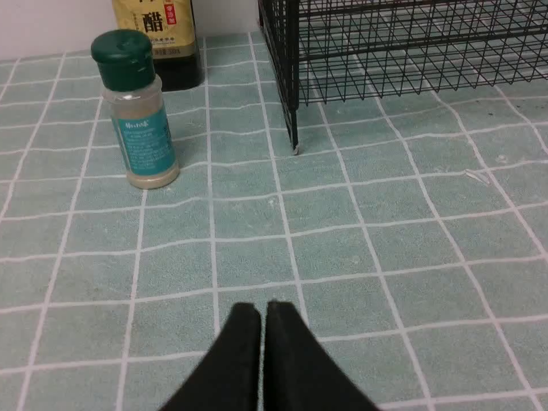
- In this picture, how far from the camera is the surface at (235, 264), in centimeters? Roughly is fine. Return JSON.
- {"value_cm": 31}
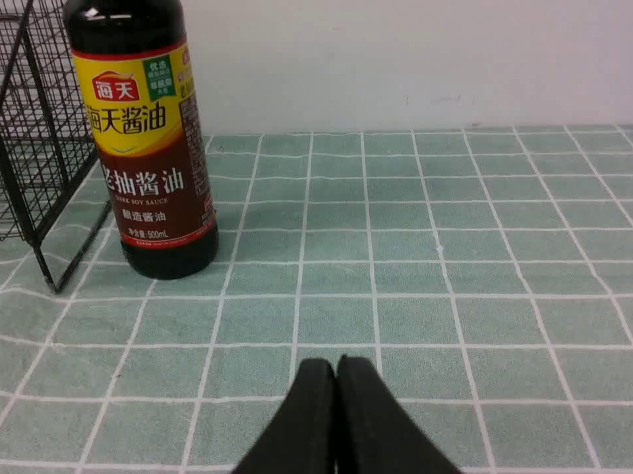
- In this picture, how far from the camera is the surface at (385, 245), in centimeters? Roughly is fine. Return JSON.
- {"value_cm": 41}
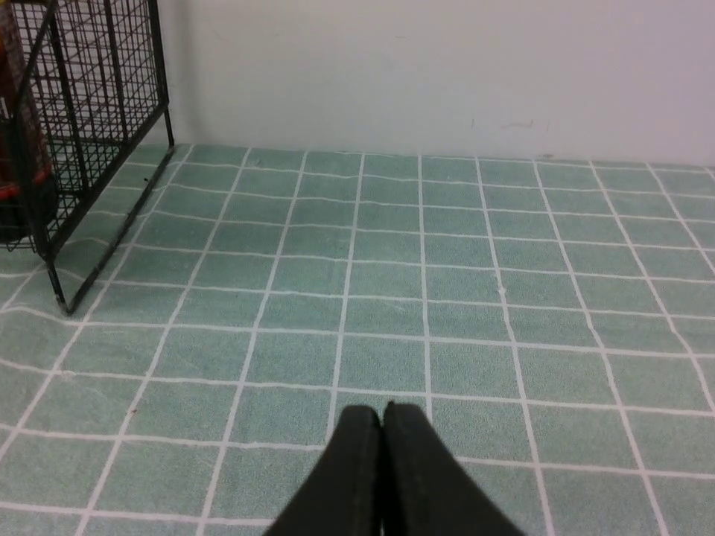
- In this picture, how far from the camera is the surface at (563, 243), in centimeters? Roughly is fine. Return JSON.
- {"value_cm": 46}
